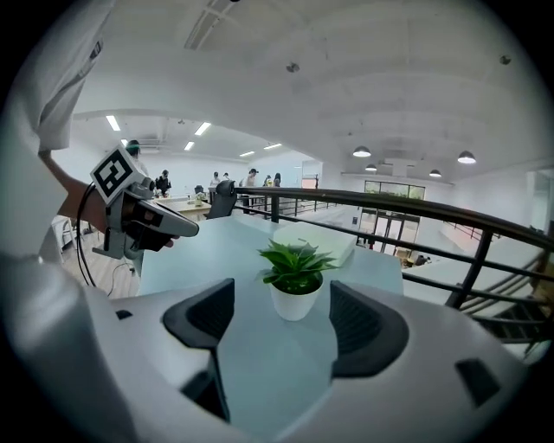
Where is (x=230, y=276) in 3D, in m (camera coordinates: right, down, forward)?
(-0.153, 0.179, 0.372)

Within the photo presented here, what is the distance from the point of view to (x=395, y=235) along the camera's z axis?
579.8 centimetres

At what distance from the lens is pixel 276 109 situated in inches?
100.50

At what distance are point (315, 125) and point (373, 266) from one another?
4691 mm

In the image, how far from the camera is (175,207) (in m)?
1.565

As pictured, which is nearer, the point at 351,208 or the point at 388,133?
the point at 388,133

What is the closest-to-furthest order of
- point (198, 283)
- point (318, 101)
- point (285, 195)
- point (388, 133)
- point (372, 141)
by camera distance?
point (198, 283) < point (285, 195) < point (318, 101) < point (388, 133) < point (372, 141)

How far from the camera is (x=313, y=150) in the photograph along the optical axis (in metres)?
4.057

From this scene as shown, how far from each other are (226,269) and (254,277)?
4.20 inches

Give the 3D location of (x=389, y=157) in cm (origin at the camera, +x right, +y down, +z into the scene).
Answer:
(486.1, -269.6, 445.9)

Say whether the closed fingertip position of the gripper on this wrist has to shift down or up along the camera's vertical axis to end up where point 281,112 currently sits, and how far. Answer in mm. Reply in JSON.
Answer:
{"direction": "up", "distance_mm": 2661}

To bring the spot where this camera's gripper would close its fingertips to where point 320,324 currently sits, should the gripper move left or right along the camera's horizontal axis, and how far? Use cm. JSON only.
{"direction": "right", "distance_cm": 9.1}

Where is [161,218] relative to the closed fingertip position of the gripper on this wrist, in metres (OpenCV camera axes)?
(-0.157, -0.053, 0.038)

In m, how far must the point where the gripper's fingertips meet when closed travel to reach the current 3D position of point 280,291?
0.123

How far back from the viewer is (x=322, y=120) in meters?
3.728

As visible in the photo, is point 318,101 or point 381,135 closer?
point 318,101

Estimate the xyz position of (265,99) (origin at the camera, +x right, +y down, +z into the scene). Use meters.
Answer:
(-0.320, -2.603, 2.269)

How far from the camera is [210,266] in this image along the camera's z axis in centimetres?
41.6

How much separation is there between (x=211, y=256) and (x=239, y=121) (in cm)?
267.1

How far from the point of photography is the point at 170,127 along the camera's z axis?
3.506 meters

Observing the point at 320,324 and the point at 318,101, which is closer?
the point at 320,324

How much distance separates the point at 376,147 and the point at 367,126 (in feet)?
5.589

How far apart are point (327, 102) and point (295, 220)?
154.31 inches

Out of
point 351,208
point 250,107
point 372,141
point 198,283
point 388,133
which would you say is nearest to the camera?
point 198,283

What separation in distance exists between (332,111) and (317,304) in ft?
15.519

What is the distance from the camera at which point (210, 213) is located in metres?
1.407

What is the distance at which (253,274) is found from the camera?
0.391 m
